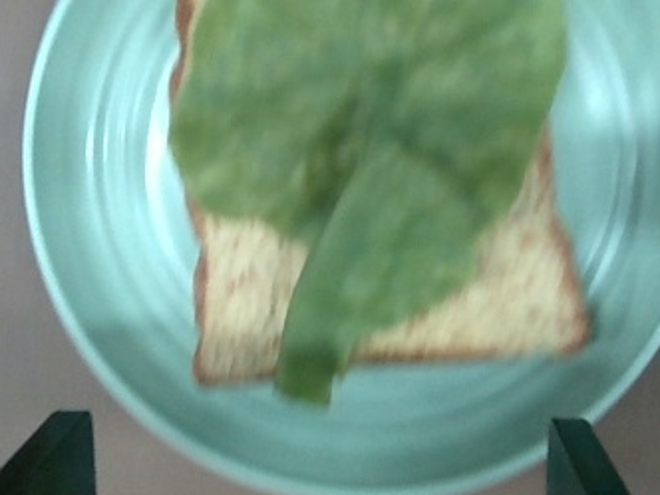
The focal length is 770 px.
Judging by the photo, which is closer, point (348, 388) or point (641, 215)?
point (641, 215)

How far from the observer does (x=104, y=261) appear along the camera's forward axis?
23.9 centimetres

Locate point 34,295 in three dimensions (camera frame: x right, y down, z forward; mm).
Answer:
(-96, 15, 260)

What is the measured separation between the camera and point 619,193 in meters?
0.226

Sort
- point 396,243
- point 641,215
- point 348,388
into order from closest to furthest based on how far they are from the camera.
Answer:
point 396,243
point 641,215
point 348,388

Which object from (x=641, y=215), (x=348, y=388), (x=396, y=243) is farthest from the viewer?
(x=348, y=388)

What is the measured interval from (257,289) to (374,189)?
1.96 inches

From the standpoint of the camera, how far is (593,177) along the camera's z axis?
0.228 metres

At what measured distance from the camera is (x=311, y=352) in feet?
0.699

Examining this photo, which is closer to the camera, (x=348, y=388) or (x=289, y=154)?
(x=289, y=154)

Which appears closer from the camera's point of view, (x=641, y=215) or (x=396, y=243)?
(x=396, y=243)

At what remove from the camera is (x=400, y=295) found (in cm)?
20.6

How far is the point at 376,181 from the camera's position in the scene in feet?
0.655

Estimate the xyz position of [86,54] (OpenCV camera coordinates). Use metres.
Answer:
(-0.073, -0.058, 0.231)

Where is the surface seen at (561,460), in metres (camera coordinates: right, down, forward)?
(0.042, 0.038, 0.141)

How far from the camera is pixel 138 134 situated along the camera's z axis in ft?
0.780

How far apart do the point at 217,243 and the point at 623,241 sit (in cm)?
12.0

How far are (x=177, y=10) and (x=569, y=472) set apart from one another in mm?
166

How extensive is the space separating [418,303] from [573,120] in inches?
2.97

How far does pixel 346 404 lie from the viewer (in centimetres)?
24.5

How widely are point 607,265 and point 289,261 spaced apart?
0.095 m

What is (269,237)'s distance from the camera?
0.225 m

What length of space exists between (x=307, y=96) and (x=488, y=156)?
5.3 centimetres
